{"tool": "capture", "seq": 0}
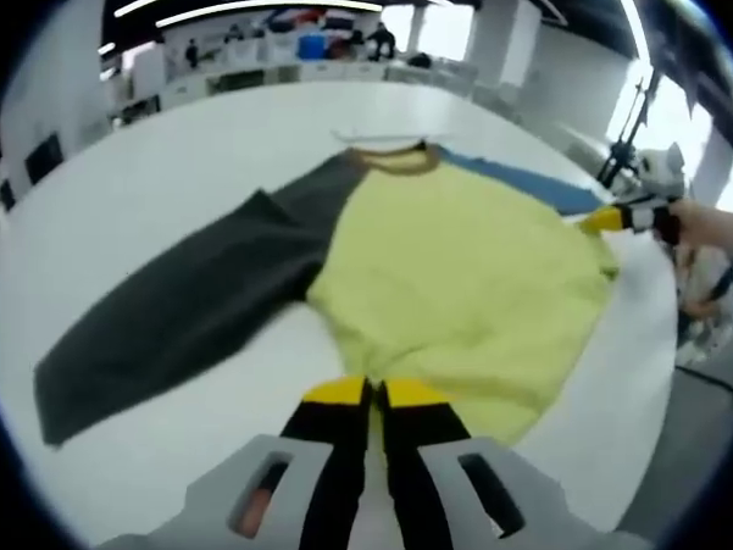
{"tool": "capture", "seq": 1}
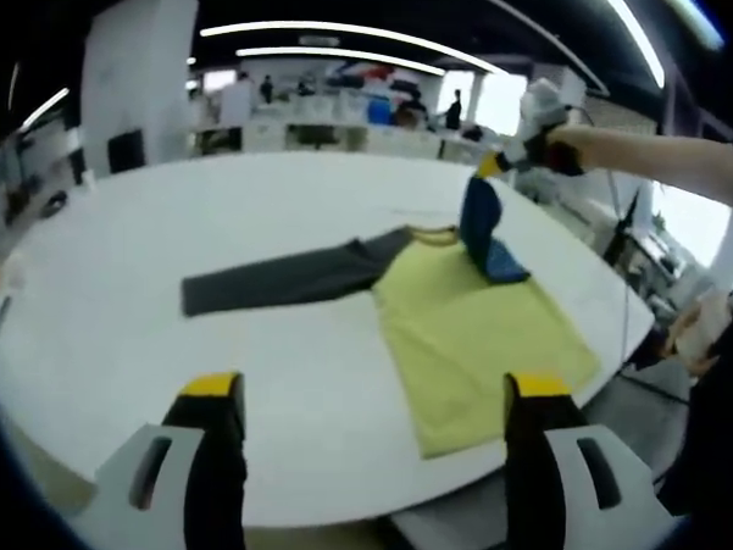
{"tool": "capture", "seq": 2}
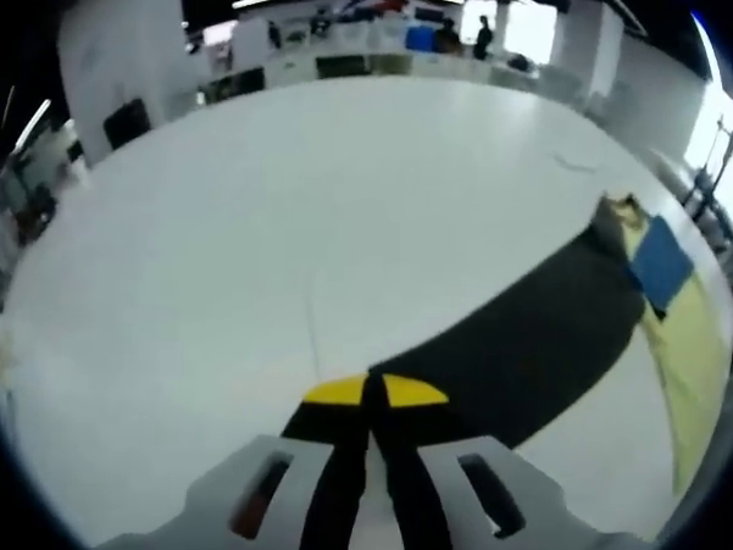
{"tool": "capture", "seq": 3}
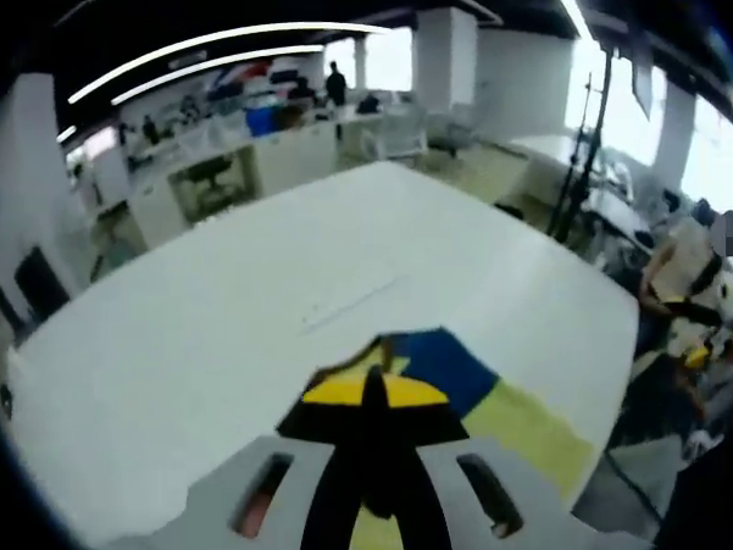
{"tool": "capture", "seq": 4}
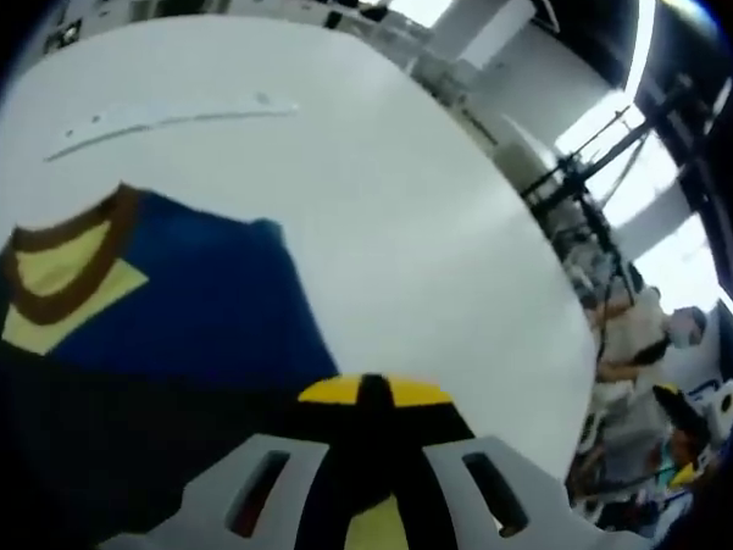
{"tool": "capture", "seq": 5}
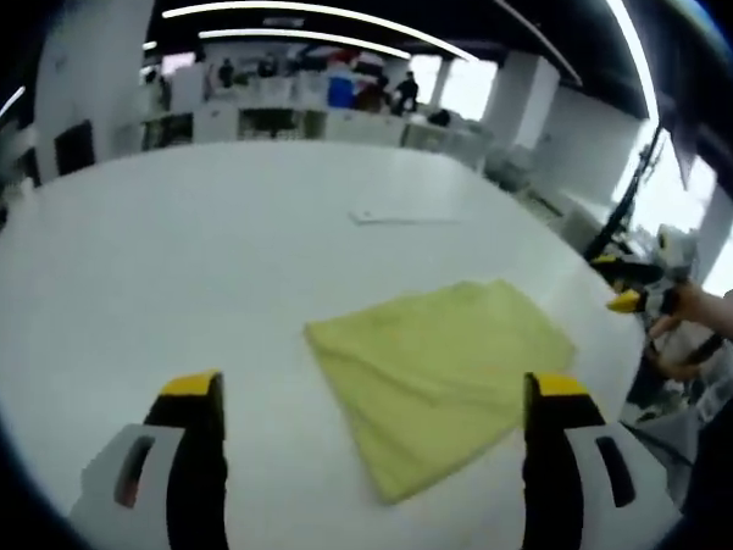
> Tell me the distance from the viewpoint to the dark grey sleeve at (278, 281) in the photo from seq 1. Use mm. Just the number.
382
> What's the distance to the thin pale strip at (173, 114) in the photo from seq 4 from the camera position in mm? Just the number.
160
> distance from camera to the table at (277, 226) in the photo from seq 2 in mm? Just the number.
238
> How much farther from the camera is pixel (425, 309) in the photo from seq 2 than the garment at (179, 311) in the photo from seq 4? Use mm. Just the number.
76
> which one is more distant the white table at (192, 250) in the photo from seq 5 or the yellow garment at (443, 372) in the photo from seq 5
white table
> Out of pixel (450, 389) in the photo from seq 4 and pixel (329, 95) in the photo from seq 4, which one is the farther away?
pixel (329, 95) in the photo from seq 4
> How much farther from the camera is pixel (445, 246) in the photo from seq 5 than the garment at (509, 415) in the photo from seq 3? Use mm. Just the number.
176
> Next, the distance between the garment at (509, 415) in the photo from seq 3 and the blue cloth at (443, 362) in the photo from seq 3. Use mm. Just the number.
146
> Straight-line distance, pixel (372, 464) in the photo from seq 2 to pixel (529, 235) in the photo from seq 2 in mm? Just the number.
250
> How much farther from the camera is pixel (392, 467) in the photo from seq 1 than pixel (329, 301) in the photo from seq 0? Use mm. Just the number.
36
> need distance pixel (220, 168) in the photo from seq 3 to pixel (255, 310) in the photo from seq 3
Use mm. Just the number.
2795
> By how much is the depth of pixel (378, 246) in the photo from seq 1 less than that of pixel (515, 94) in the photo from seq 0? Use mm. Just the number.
2183
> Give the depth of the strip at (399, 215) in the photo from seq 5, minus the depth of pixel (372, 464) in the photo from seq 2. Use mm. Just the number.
434
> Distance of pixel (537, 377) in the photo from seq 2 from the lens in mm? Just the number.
139
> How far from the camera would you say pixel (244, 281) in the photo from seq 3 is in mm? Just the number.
563
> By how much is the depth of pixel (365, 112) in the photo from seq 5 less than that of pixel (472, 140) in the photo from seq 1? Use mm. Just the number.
603
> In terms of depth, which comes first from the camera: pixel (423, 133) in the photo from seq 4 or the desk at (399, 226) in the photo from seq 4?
desk at (399, 226) in the photo from seq 4
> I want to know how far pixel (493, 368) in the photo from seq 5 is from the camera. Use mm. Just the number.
290
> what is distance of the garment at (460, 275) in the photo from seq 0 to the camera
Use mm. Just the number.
197
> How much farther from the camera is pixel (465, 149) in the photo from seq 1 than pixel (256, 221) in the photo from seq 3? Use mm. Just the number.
1774
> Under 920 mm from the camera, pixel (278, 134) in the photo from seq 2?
yes
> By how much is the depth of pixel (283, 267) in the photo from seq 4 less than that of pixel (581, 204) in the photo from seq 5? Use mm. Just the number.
1491
